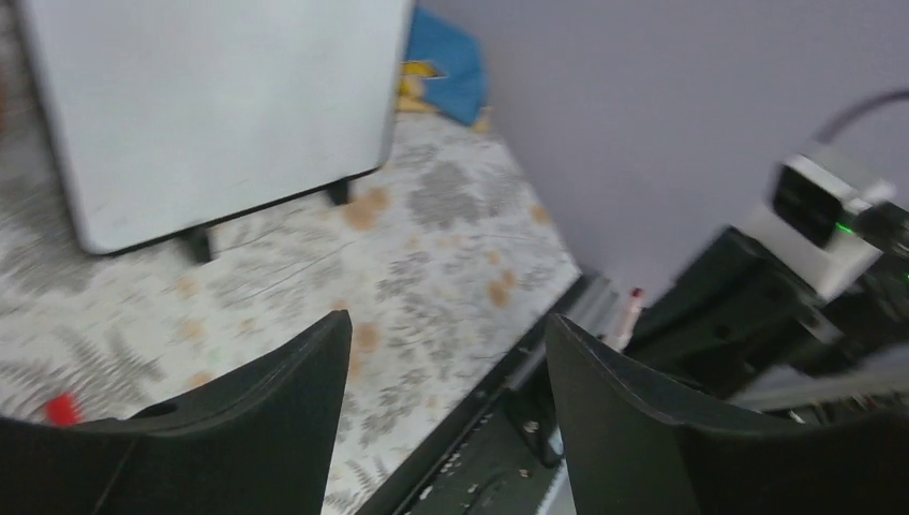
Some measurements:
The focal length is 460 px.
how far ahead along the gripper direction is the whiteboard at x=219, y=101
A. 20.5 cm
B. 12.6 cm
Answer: A
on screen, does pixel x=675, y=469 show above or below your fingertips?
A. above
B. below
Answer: B
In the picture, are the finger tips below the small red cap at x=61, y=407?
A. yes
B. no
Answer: B
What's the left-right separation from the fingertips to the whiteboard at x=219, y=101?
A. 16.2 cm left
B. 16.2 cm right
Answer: A
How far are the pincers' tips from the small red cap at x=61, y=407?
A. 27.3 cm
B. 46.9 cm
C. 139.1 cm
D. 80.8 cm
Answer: A
